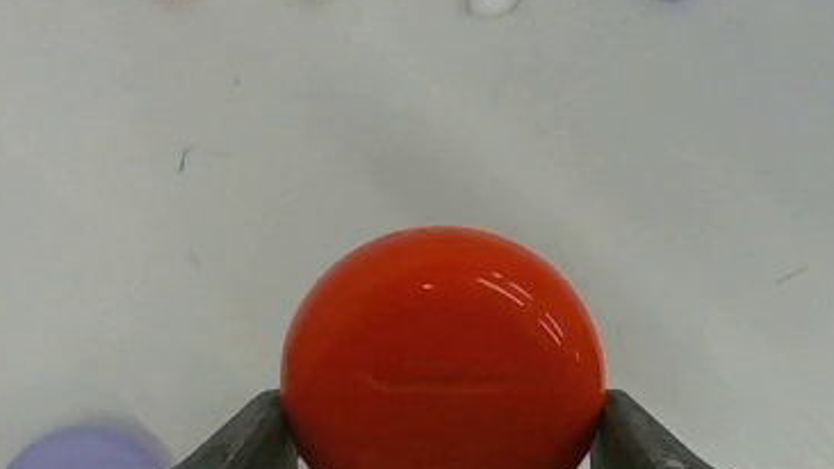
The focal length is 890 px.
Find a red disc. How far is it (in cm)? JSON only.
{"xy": [440, 354], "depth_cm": 12.4}
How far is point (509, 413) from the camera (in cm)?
12.7
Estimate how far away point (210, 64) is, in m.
0.314
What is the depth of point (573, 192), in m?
0.306
